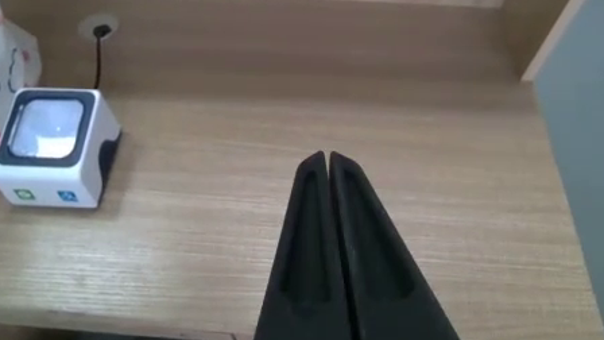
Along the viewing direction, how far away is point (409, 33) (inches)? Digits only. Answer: 24.9
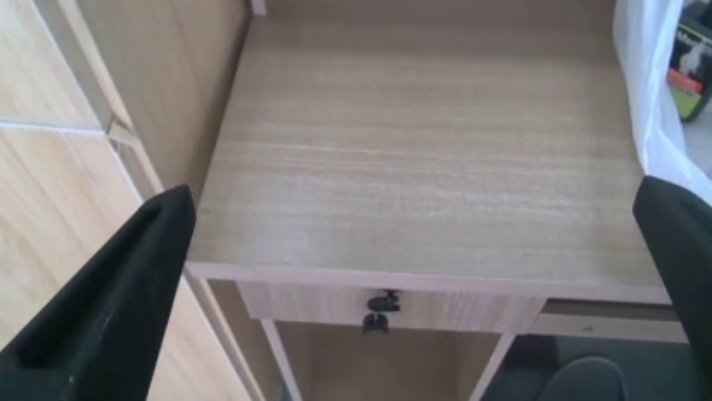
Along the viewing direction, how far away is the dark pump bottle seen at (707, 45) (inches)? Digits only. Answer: 20.2
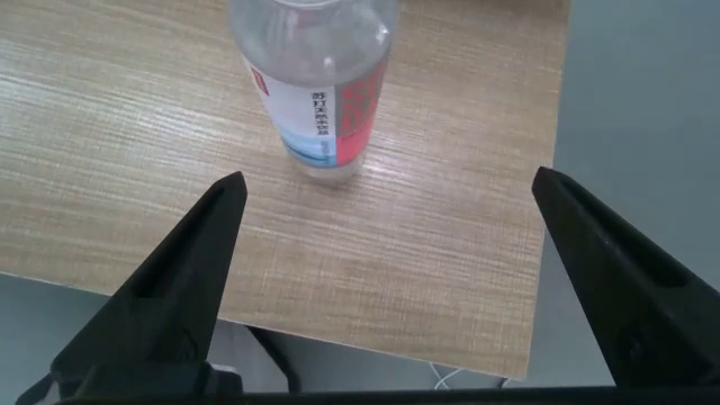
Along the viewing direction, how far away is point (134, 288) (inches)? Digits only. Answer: 3.0
